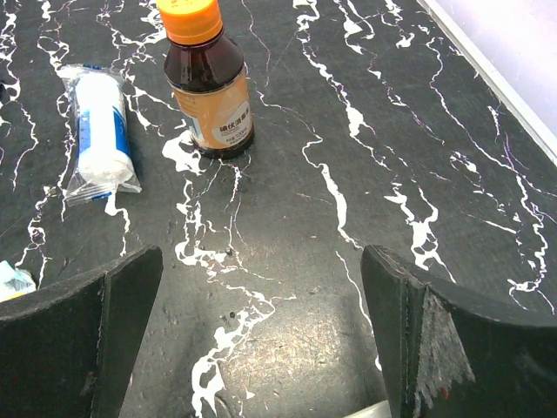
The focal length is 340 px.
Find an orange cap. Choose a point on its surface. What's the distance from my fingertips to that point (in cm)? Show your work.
Where the fingertips would meet: at (260, 250), depth ≈ 14.9 cm
Orange cap: at (192, 22), depth ≈ 15.9 cm
Ahead = object depth - fingertip depth = 15.9 - 14.9 = 1.0 cm
Right of the fingertips ≈ -3.2 cm
Down from the fingertips ≈ -10.5 cm
Distance = √(ahead² + right² + down²) = √(1.0² + (-3.2)² + (-10.5)²) = 11.0 cm
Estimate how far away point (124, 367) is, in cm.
11.1
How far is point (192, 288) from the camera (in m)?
0.194
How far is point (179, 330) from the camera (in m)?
0.183
